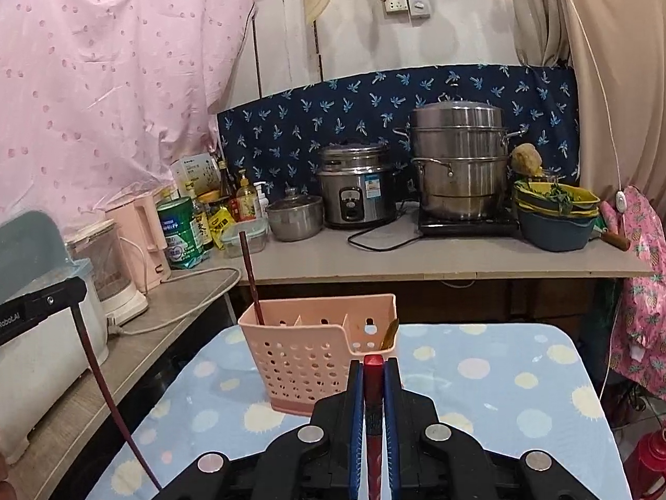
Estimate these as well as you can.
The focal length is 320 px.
Q1. To pick up the rice cooker at (353, 174), how wide is it across?
A. 9.1 inches
B. 5.5 inches
A1. A

Q2. How far away from the viewer does the basket at (304, 349) sit?
A. 38.5 inches
B. 23.4 inches
C. 14.2 inches
D. 8.6 inches
A2. C

Q3. the blue dotted cloth at (516, 386) vs the rice cooker at (353, 174), which is further away
A. the blue dotted cloth
B. the rice cooker
A3. B

